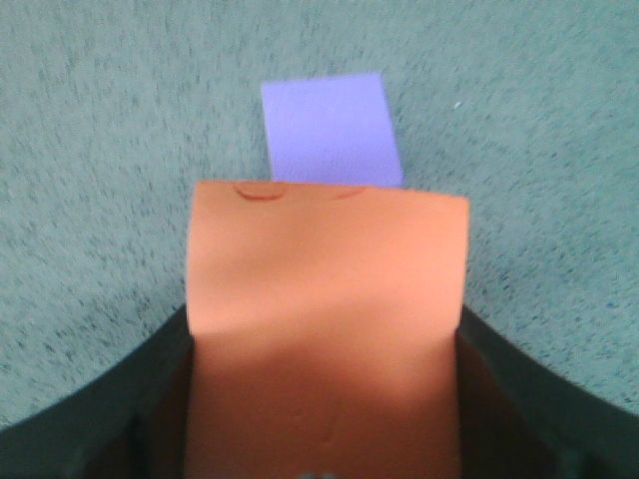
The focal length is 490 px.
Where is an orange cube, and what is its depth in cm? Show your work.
Location: (328, 330)
Edge pixels: (190, 329), (455, 332)
Size in pixels = √((455 − 190)² + (332 − 329)²) = 265 px
Actual size ≈ 5.3 cm
Depth = focal length × actual size ÷ size in pixels = 490 × 5.3 ÷ 265 = 9.8 cm
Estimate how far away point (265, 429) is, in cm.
9.4
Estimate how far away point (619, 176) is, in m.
0.303
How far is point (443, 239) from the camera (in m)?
0.101
